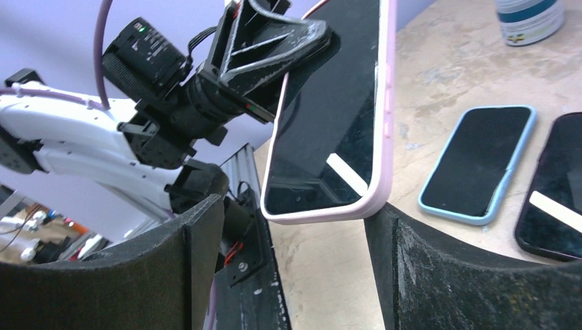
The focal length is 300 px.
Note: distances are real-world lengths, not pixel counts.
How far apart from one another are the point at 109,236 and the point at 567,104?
3.863 ft

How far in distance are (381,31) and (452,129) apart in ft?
0.929

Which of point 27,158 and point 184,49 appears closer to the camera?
point 27,158

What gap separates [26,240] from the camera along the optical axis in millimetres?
1351

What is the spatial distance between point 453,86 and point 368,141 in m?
0.378

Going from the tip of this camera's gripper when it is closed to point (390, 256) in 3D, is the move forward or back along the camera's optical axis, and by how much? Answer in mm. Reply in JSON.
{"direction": "back", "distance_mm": 43}

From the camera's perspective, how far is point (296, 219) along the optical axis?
143 mm

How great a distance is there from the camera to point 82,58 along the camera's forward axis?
22.57 inches

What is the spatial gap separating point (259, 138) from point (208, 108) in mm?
471

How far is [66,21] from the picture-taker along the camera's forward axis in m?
0.538

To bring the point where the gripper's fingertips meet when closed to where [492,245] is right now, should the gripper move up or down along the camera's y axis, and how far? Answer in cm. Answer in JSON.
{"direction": "down", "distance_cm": 5.3}

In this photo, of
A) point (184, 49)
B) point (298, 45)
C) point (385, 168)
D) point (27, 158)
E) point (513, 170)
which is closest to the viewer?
point (385, 168)

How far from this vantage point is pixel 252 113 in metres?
0.240

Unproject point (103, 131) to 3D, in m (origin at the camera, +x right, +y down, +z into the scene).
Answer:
(-0.220, -0.044, 0.338)

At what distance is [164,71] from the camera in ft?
0.880

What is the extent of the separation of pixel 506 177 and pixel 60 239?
174.4 centimetres

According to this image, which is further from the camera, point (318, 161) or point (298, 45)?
point (298, 45)

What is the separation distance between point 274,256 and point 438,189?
24.5cm

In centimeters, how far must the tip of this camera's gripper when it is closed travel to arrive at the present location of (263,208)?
2.1

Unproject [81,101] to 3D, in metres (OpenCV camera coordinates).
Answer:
(-0.258, -0.082, 0.353)

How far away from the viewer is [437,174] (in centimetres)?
33.3

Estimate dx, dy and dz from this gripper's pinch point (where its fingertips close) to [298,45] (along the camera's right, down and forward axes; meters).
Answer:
(0.003, -0.091, 0.030)

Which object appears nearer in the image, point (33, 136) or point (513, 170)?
point (513, 170)

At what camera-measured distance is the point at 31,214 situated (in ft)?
4.135

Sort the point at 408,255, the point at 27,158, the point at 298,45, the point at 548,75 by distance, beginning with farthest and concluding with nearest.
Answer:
1. the point at 27,158
2. the point at 548,75
3. the point at 298,45
4. the point at 408,255

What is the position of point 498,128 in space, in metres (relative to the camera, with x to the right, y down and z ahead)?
(0.220, -0.045, 0.322)

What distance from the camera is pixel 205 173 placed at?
0.440m
